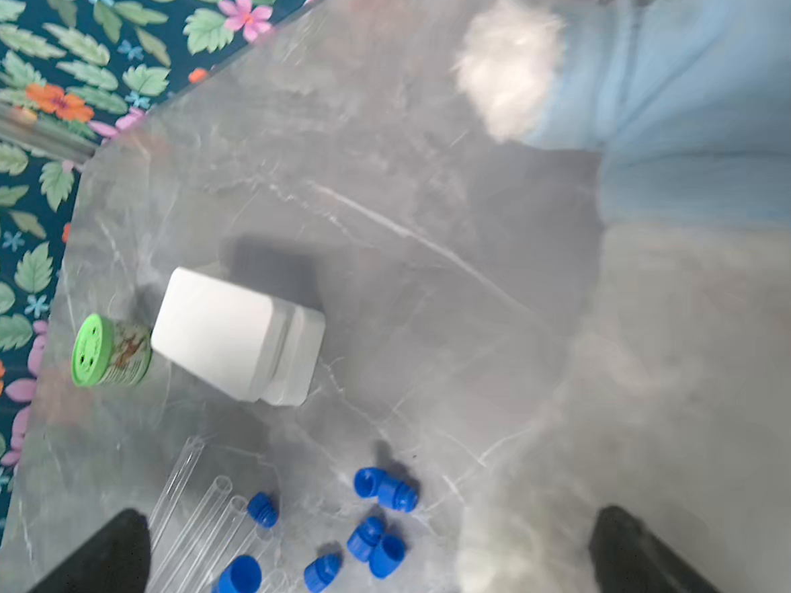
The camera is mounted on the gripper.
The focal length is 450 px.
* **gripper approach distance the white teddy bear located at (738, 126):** 81 mm
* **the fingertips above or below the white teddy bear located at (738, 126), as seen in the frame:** below
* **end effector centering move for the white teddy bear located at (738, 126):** 114 mm right; 64 mm up
